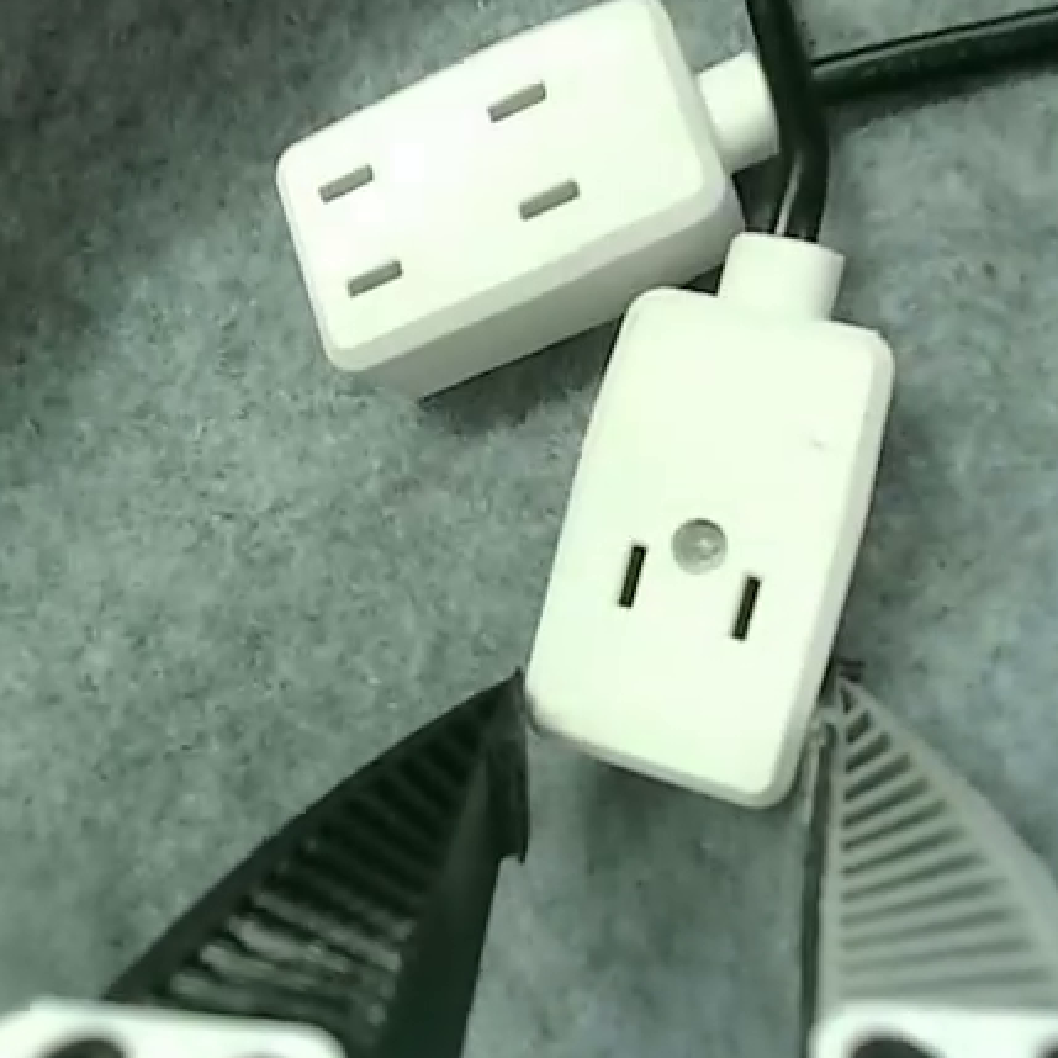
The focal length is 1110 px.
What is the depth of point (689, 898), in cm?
12.9
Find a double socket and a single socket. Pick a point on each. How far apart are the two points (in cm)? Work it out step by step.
Double socket: pixel (509, 181), depth ≈ 11.6 cm
Single socket: pixel (713, 551), depth ≈ 11.1 cm
Gap across the image ≈ 4.4 cm
Depth gap = 11.6 - 11.1 = 0.5 cm
Distance = √(gap across the image² + depth gap²) = √(4.4² + 0.5²) = 4.4 cm
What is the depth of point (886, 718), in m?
0.110
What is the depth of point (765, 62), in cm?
12.4
